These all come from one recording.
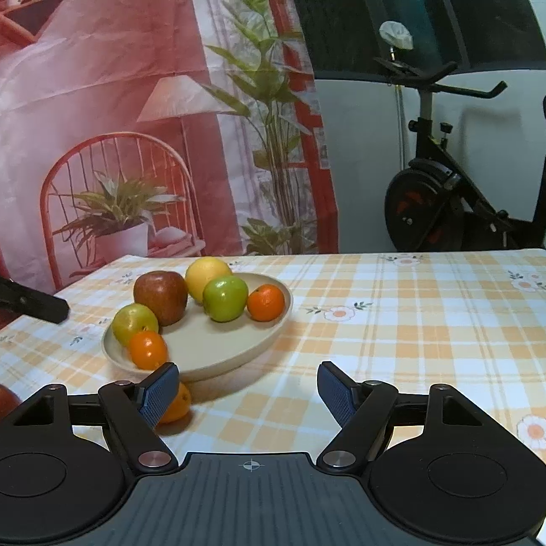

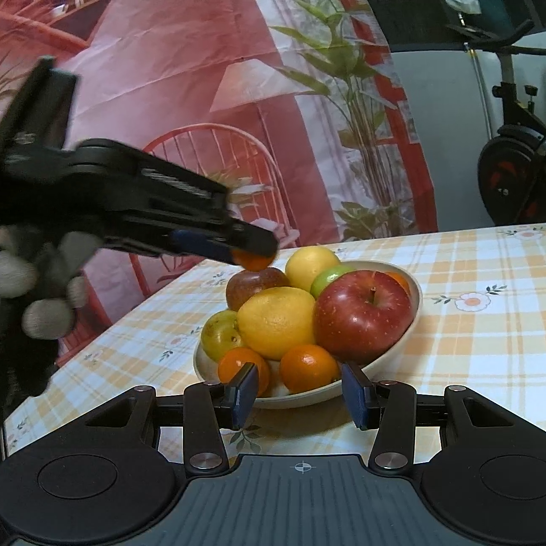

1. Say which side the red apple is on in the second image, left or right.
Right.
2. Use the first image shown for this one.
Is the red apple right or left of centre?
Left.
